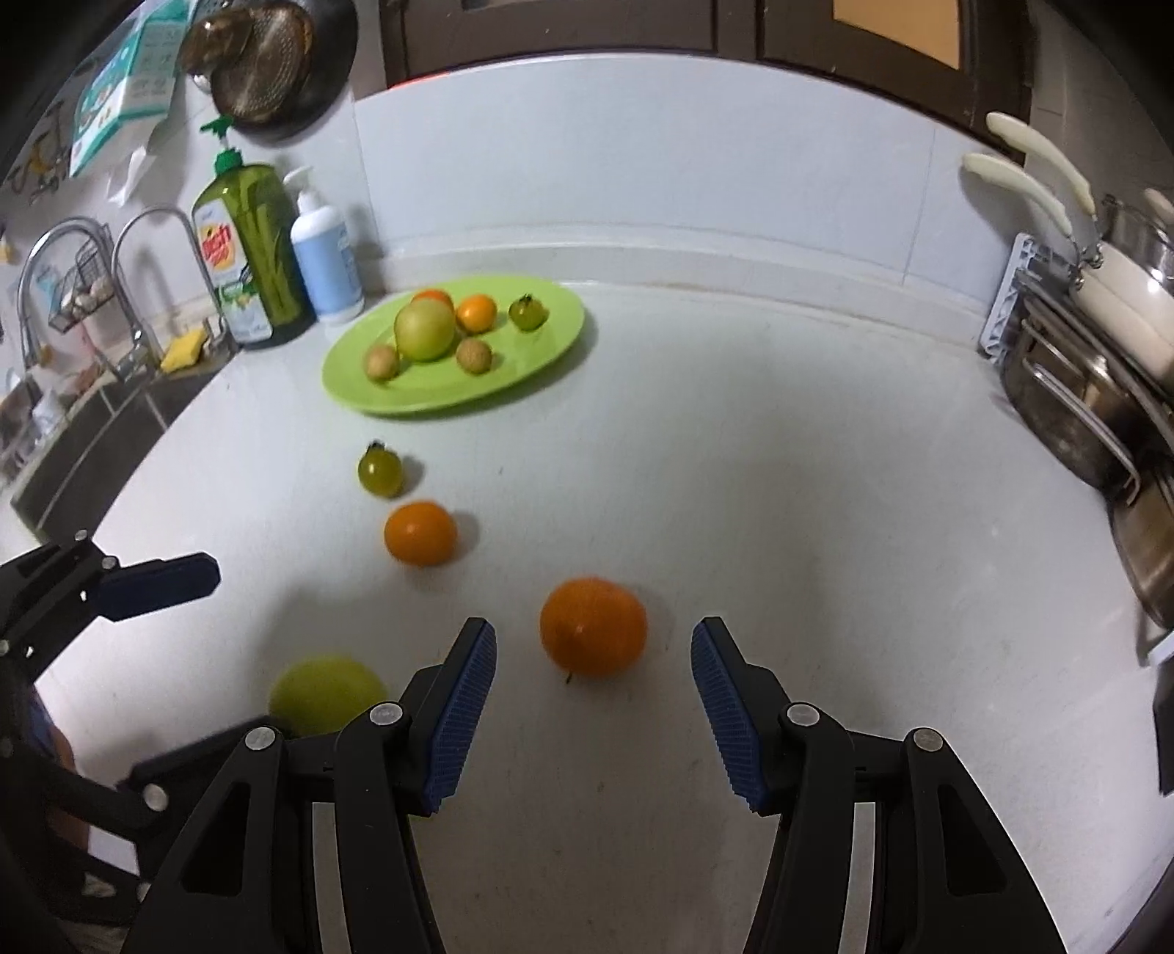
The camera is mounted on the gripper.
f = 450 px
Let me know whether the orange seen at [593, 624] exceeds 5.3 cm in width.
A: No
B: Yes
A
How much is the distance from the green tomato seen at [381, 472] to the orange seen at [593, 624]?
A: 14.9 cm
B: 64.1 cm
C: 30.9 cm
A
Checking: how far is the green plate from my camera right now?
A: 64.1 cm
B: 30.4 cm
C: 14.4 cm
B
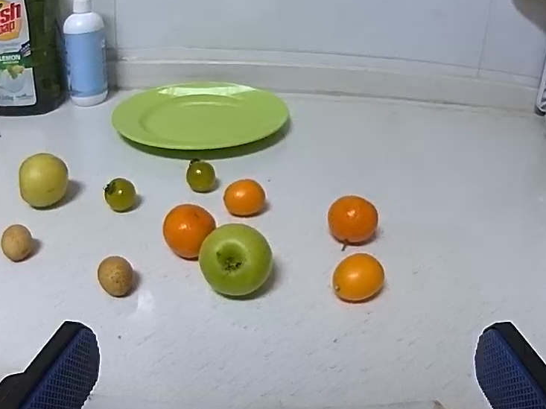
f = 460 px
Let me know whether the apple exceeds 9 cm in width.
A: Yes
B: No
B
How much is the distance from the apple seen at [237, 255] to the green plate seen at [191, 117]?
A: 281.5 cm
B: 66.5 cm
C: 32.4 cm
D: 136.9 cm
C
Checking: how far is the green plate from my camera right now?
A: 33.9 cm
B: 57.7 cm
B
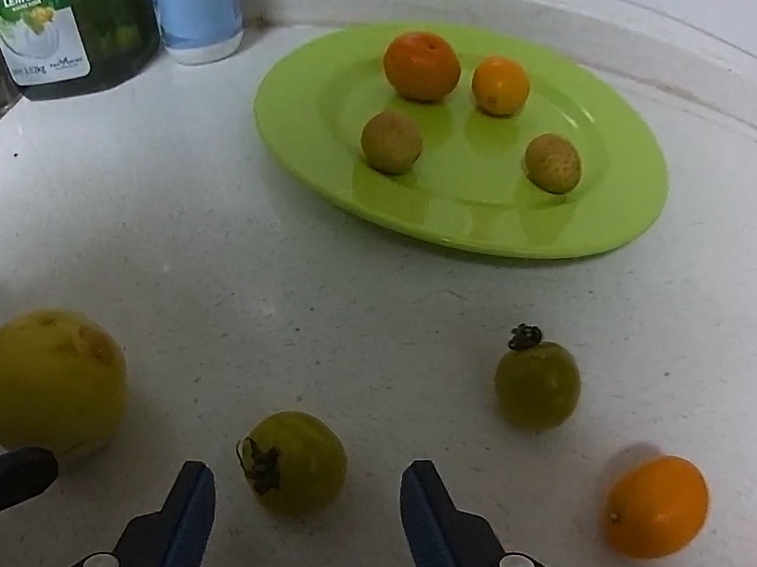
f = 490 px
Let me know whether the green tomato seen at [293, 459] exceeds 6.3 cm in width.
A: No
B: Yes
A
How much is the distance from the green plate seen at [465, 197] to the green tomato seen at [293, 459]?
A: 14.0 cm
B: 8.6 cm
A
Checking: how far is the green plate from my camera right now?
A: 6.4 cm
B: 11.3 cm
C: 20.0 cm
C
